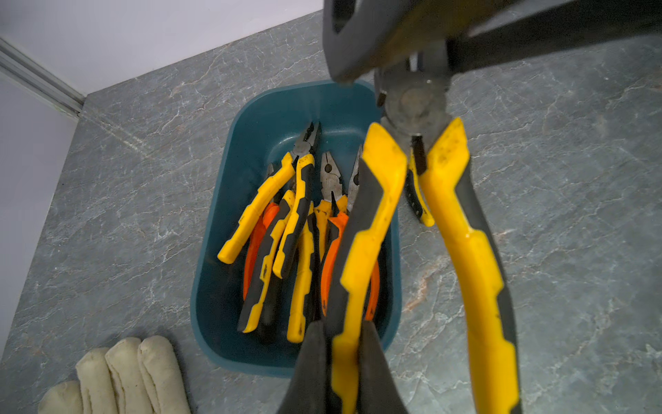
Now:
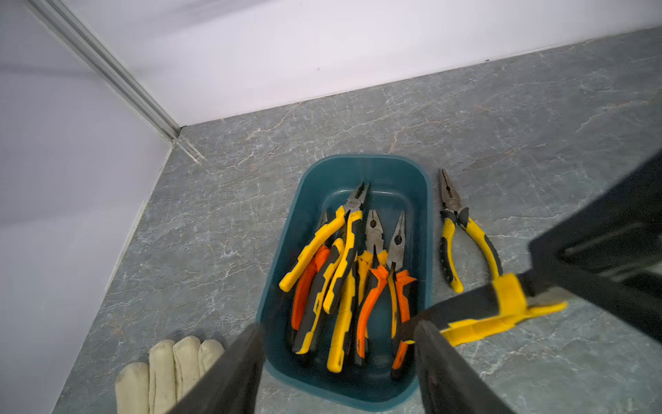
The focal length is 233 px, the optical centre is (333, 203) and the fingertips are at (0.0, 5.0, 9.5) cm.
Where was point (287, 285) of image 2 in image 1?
[228, 255]
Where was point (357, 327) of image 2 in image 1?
[320, 287]
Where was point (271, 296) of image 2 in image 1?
[209, 273]
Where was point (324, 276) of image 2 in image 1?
[272, 235]
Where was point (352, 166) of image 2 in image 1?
[297, 105]
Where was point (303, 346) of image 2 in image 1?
[249, 322]
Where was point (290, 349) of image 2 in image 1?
[238, 329]
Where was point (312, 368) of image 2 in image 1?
[275, 344]
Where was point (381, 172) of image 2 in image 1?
[332, 107]
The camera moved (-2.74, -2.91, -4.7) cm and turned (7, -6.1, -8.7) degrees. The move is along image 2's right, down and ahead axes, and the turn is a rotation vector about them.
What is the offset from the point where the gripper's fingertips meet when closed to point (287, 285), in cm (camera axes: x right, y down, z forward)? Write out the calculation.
Match in image 1: (228, 255)
Lens distortion: small
With the camera's turn undone = (228, 255) rotated by (-7, 6.1, 8.7) degrees = (245, 268)
Shift in x = 245 - 287 = -42 px
Pixels from centre = 245 - 333 = -88 px
Depth = (focal length · move right - pixels from centre · move ahead) / shift = (233 · (-2.74) - (-88) · (-4.7)) / (-42) = (-638.42 - 413.6) / (-42) = -1052.02 / (-42) = 25.0 cm
Right of the camera ≈ -5.0 cm
Down from the camera ≈ 8.2 cm
From the fingertips = (right, down, depth) - fingertips = (-5.0, 8.2, 25.0) - (0.0, 5.0, 9.5) = (-5.0, 3.2, 15.5) cm
Between the fingers? no
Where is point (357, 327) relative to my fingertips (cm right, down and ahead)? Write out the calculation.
Match in image 1: (320, 287)
Lens distortion: small
With the camera's turn undone = (320, 287) rotated by (-7, 6.1, 8.7) degrees = (329, 319)
Shift in x = 329 - 357 = -28 px
Pixels from centre = 329 - 333 = -4 px
Depth = (focal length · move right - pixels from centre · move ahead) / shift = (233 · (-2.74) - (-4) · (-4.7)) / (-28) = (-638.42 - 18.8) / (-28) = -657.22 / (-28) = 23.5 cm
Right of the camera ≈ 2.4 cm
Down from the camera ≈ 11.7 cm
From the fingertips = (right, down, depth) - fingertips = (2.4, 11.7, 23.5) - (0.0, 5.0, 9.5) = (2.4, 6.7, 14.0) cm
Between the fingers? no
